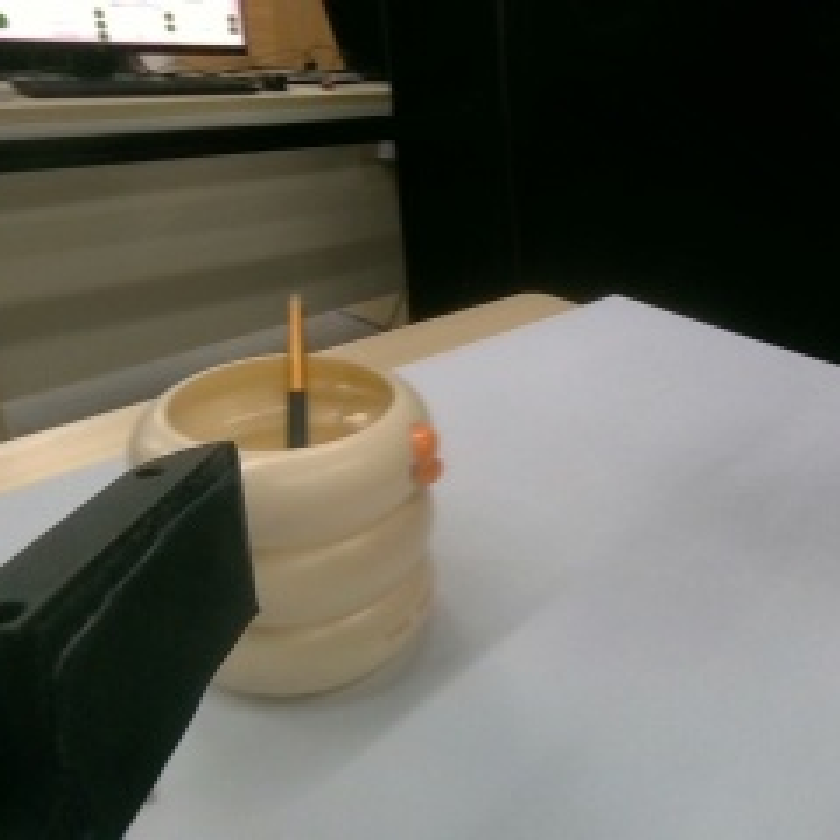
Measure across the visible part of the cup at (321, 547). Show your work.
Physical span: about 12.7 cm
Edges: (249, 357), (369, 671)
Span in pixels = sqrt((369 - 249)^2 + (671 - 357)^2) = 336 px
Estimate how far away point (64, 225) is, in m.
1.35
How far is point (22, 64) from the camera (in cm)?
149.8
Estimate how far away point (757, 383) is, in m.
0.54
